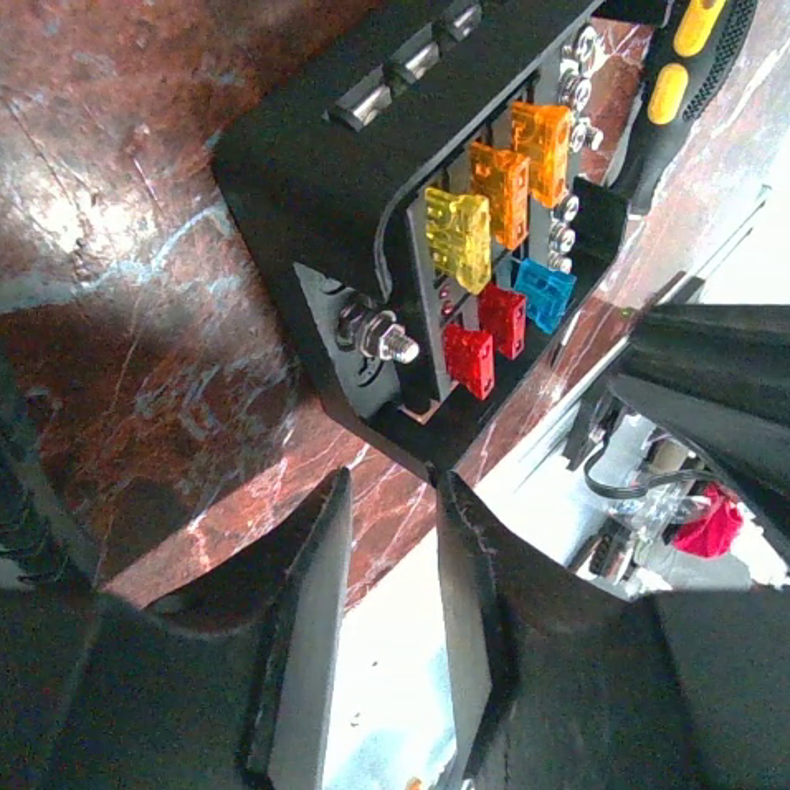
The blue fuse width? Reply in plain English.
0.012m wide.

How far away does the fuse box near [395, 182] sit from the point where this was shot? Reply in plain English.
Roughly 0.083m from the viewpoint.

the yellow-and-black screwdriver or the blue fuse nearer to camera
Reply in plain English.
It looks like the blue fuse is nearer.

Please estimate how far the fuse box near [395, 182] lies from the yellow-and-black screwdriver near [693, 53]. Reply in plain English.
Straight line: 0.170m.

